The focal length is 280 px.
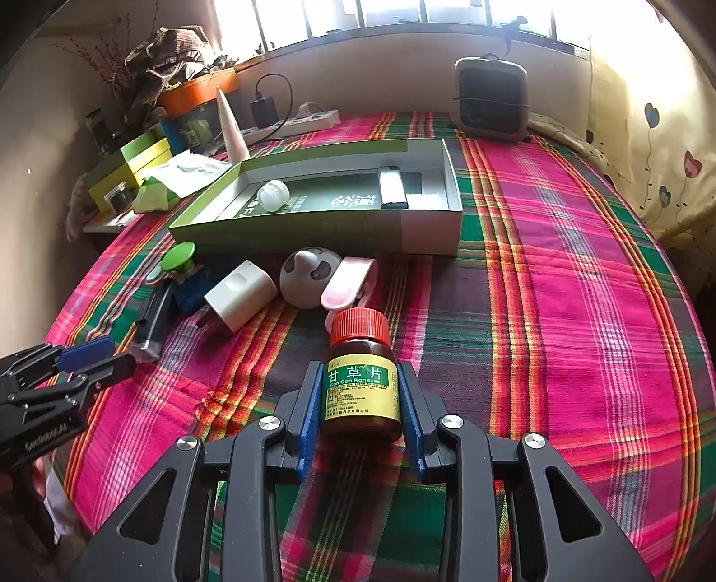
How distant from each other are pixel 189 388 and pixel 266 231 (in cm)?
11.9

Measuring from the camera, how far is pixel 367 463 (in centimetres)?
10.2

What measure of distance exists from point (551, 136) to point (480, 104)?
177 millimetres

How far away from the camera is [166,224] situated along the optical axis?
31.0cm

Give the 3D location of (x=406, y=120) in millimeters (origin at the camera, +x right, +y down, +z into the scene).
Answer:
(91, -323, 449)

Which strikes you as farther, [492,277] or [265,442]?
[492,277]

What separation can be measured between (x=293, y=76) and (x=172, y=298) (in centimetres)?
65.6

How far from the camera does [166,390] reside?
0.450 feet

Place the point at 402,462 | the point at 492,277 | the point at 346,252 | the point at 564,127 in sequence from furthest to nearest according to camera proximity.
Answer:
the point at 564,127 > the point at 346,252 > the point at 492,277 > the point at 402,462

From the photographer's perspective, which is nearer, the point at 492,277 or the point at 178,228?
the point at 492,277

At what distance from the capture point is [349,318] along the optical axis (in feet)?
0.398

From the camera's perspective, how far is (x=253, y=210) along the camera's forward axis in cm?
26.5

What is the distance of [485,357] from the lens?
4.98 inches

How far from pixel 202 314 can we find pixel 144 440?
100 millimetres

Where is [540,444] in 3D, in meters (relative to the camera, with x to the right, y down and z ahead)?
(0.055, 0.045, 0.060)

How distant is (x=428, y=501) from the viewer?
0.086m

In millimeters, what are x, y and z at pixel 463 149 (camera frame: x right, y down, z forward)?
(140, -190, 318)

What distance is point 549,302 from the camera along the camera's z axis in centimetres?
14.1

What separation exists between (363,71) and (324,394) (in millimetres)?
665

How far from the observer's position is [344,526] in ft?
0.271

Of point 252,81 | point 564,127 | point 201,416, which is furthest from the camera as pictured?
point 252,81

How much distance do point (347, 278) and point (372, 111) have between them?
57.4 cm

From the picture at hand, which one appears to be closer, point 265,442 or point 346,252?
point 265,442
